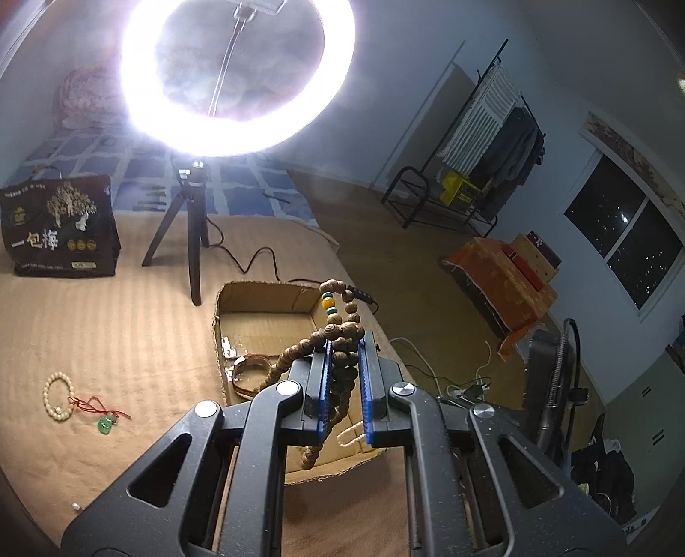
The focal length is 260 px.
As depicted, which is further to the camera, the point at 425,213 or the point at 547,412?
the point at 425,213

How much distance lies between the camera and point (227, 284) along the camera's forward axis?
0.331 metres

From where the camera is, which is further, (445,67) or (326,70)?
(445,67)

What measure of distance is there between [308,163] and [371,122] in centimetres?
56.0

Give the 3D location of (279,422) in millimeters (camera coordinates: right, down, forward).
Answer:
(-18, 43, 65)

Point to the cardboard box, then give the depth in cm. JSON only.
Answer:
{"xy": [261, 296], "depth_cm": 37.4}

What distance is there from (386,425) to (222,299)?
0.331 meters

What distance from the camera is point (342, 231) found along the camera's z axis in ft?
4.706

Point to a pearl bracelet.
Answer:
(58,396)

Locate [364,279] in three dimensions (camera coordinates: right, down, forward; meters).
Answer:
(0.097, 0.040, 1.203)

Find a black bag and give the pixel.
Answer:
(60, 227)

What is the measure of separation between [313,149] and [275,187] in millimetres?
1123

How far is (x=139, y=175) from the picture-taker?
0.500 meters

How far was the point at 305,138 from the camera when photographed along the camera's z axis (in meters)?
1.615

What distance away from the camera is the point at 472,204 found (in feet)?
7.182

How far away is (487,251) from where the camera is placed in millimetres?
1451

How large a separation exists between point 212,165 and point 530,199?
3.140m

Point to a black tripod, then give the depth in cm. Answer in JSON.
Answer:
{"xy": [192, 240], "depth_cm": 32.1}

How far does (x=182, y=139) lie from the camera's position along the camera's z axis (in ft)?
0.772

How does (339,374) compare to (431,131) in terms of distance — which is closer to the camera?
(339,374)

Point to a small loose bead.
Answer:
[75,507]

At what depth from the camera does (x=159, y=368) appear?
25.5 cm

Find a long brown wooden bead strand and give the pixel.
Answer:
(342, 330)
